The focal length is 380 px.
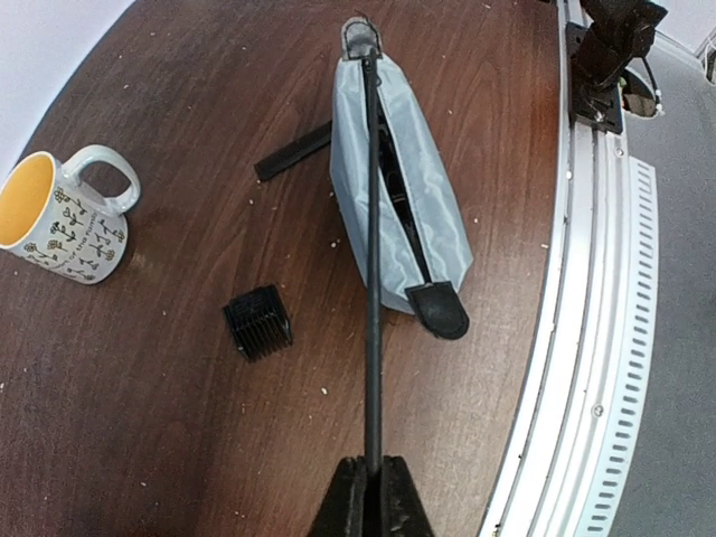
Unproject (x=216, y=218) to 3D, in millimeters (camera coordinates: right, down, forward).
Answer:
(-142, -57, 330)

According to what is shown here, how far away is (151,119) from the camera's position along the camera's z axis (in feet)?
1.211

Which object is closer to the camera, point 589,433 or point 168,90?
point 589,433

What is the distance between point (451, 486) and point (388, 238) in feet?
0.661

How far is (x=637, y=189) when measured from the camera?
33.0 cm

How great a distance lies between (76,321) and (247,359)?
202 millimetres

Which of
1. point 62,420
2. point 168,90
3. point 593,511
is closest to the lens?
point 593,511

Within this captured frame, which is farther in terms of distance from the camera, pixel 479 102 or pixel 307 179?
pixel 479 102

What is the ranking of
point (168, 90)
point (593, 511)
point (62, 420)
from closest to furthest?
point (593, 511), point (62, 420), point (168, 90)

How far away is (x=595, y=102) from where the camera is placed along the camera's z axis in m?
0.352

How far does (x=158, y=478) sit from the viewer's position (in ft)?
0.877

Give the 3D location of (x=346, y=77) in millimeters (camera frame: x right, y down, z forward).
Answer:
(-16, -149, 251)

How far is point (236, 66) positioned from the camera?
1.264ft

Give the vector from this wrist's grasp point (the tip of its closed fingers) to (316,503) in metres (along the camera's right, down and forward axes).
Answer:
(-0.043, 0.126, 0.171)

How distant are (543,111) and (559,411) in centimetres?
31.1

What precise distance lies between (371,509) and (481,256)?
26.8cm

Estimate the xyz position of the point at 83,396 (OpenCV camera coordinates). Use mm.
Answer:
(-280, 115, 286)

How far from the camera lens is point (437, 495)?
26.4 cm

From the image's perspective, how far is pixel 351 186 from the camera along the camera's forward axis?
234 mm

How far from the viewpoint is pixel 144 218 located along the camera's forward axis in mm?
333

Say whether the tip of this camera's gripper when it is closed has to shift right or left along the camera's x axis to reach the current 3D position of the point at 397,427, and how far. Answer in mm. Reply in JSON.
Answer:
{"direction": "right", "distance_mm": 22}

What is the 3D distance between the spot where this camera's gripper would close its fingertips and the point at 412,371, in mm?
202

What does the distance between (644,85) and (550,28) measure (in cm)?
15.4

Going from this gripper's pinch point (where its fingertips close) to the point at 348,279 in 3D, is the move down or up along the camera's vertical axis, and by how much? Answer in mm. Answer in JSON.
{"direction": "up", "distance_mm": 54}

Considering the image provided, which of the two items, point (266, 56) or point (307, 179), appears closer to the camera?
point (307, 179)

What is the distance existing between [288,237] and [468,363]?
0.609 feet

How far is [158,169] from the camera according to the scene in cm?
34.8
